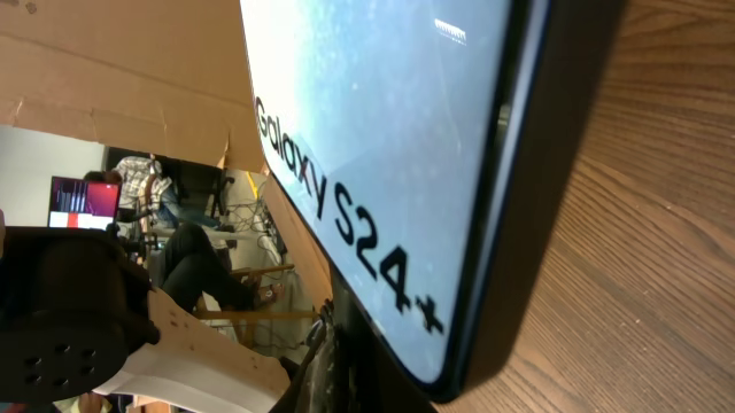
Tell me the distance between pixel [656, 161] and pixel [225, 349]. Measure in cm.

approx. 38.4 cm

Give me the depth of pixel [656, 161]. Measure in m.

approx. 0.281 m

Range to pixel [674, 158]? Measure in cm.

approx. 27.3 cm

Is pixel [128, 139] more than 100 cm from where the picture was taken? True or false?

false

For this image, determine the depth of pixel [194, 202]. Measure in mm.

approx. 3510 mm

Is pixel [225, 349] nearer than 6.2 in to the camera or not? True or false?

false

